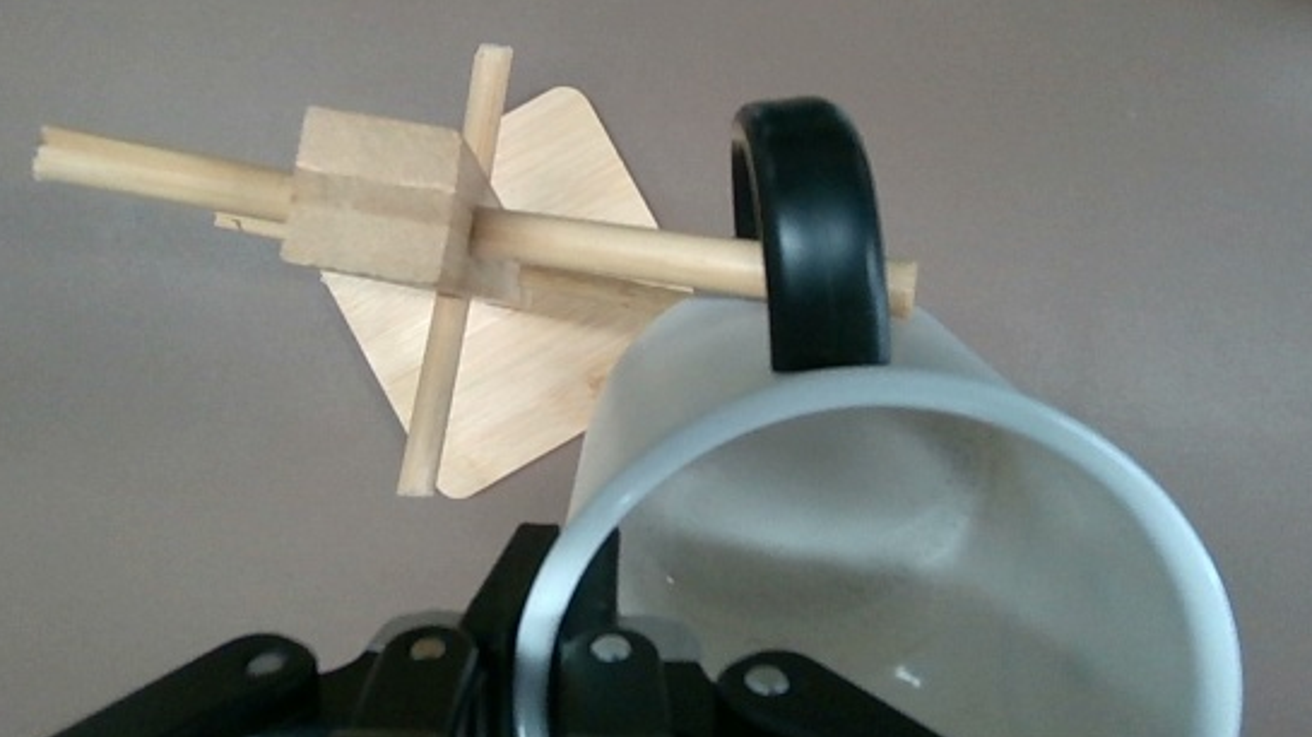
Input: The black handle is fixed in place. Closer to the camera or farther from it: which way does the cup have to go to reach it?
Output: closer
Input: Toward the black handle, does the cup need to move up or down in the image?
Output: up
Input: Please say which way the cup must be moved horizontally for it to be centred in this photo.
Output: left
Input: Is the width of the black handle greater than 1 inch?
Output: no
